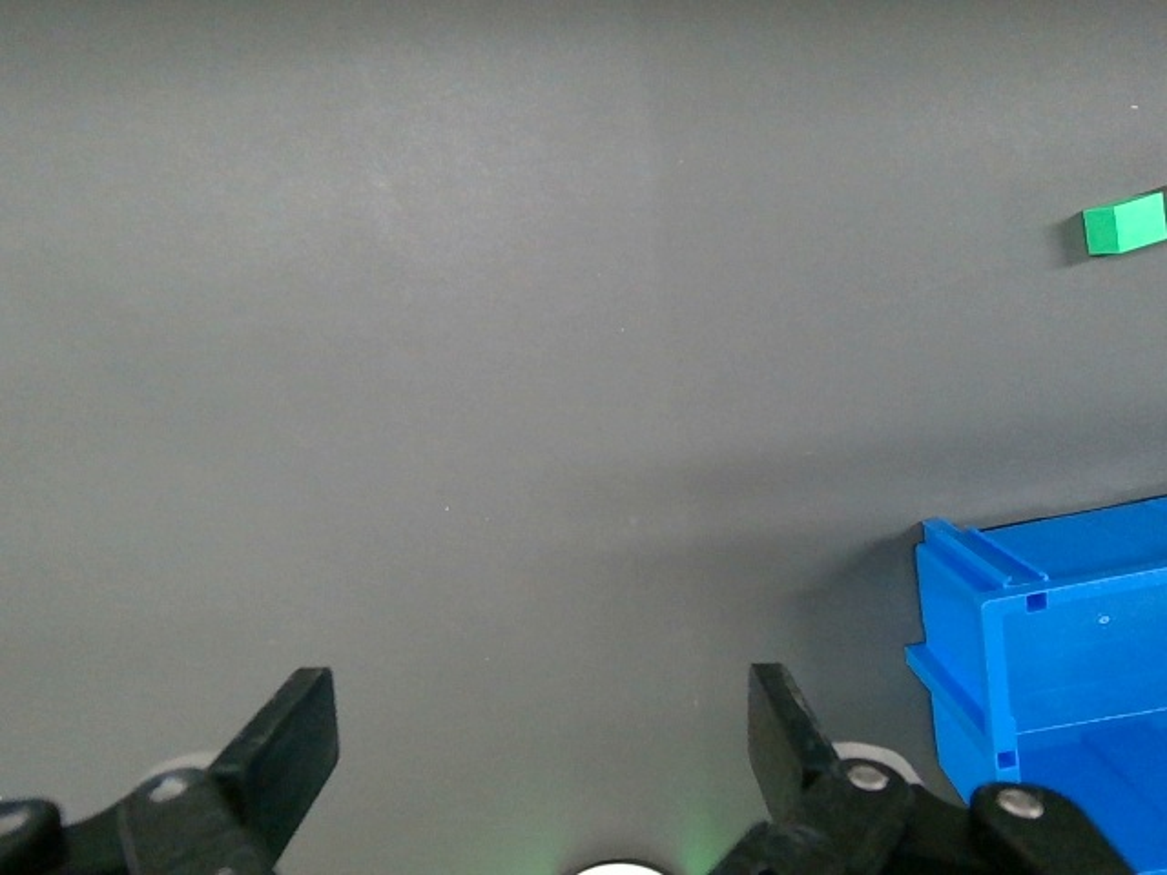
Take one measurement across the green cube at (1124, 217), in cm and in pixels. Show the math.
Actual size ≈ 3.6 cm
Edge pixels: (1120, 200), (1132, 248)
Apparent size = √((1132 - 1120)² + (248 - 200)²) = 49 px
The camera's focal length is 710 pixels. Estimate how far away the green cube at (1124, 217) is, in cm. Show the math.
Depth = focal length × actual size / apparent size = 710 × 3.6 / 49 = 52.2 cm
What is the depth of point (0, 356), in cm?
58.4
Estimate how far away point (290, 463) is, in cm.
60.0
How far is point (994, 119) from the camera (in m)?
0.54
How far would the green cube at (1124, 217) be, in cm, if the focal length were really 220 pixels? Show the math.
Depth = focal length × actual size / apparent size = 220 × 3.6 / 49 = 16.2 cm
